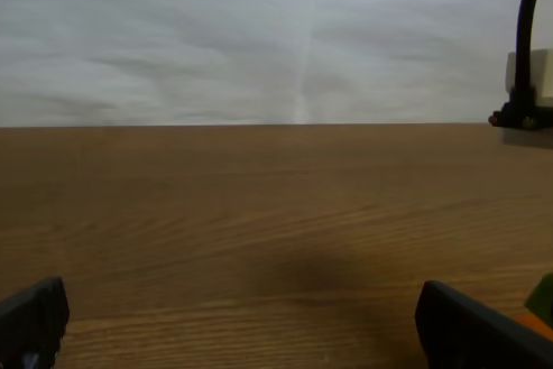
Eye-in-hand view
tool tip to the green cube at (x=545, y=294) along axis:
97 mm
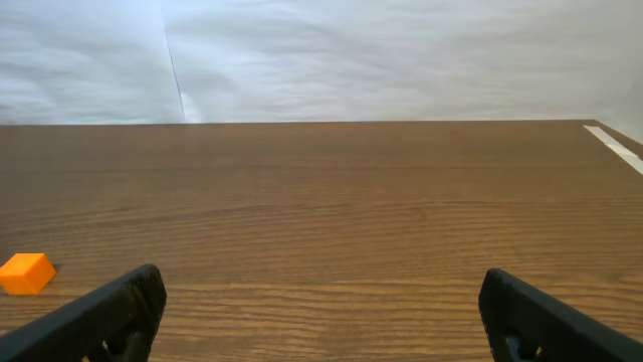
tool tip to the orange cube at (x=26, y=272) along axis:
141 mm
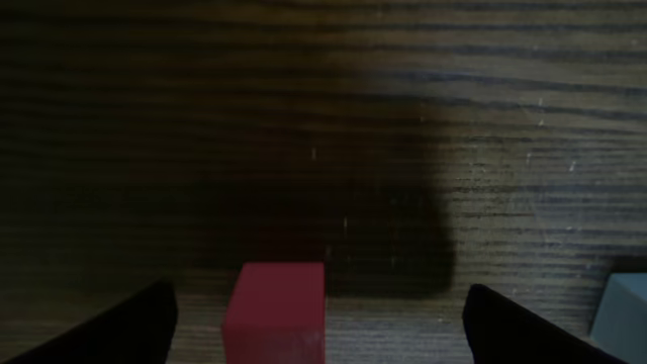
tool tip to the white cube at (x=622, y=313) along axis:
6 mm
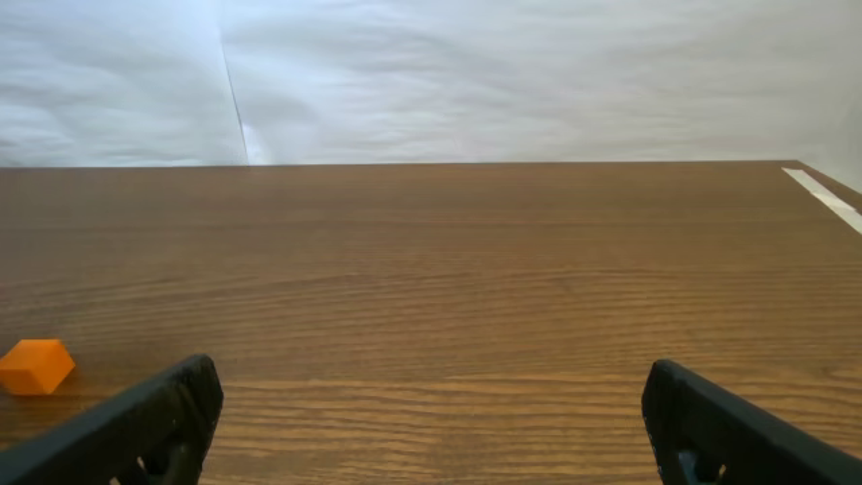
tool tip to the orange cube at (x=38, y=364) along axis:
142 mm
